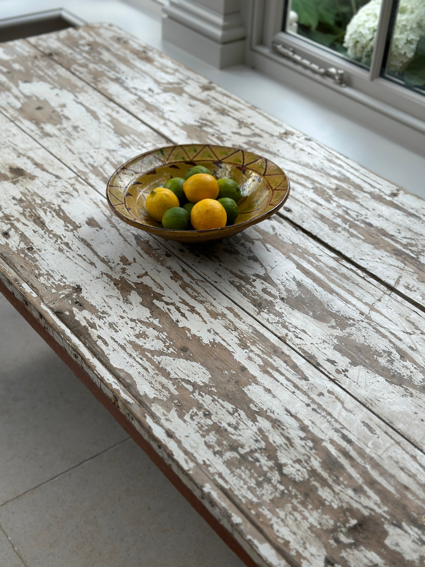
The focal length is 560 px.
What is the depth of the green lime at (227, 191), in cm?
102.1
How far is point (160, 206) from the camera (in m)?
0.983
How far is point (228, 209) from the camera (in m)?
0.978
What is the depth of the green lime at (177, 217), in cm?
95.3
